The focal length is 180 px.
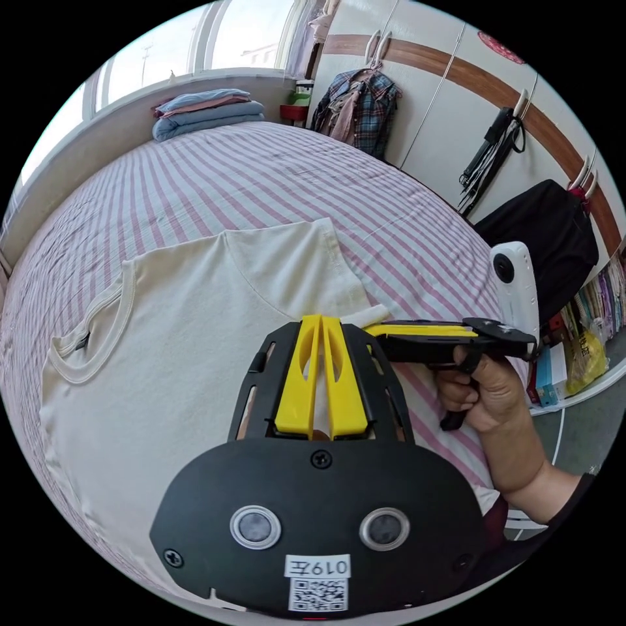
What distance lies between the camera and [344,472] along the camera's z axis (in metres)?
0.042

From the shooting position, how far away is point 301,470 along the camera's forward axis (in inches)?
1.70
